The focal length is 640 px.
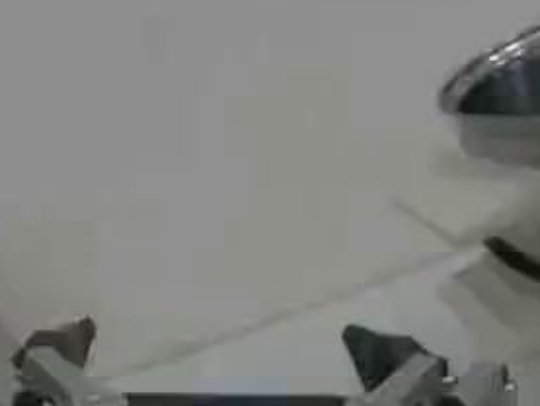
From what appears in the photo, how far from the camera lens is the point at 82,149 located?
64.3 cm

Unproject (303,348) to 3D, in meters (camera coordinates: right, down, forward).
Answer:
(0.029, 0.137, 0.625)

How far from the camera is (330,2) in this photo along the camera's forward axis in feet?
2.002

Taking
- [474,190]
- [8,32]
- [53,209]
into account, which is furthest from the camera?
[53,209]

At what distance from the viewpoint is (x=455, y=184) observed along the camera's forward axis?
28.0cm

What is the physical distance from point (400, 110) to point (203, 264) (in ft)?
0.830

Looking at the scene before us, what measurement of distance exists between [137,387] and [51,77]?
13.19 inches

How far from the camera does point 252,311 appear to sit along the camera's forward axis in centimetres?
69.7

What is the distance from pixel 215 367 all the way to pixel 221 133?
23.6 centimetres

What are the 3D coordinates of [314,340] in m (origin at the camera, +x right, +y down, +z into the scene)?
(0.041, 0.131, 0.632)

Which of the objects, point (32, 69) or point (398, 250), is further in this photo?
point (398, 250)

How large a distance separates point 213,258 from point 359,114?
21.0cm

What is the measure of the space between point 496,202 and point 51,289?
54.8cm

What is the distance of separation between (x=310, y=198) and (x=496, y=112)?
0.311 m

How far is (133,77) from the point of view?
0.624 meters

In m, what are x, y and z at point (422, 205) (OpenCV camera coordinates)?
(0.063, 0.001, 0.280)

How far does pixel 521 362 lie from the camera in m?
0.272

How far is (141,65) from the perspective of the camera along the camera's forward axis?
62.2cm

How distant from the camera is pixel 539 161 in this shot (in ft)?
0.815

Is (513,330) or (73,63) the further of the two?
(73,63)

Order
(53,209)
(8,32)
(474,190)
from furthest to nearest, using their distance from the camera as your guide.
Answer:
(53,209), (8,32), (474,190)

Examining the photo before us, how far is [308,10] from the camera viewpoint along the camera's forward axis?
61.2cm

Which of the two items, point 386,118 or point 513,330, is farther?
point 386,118
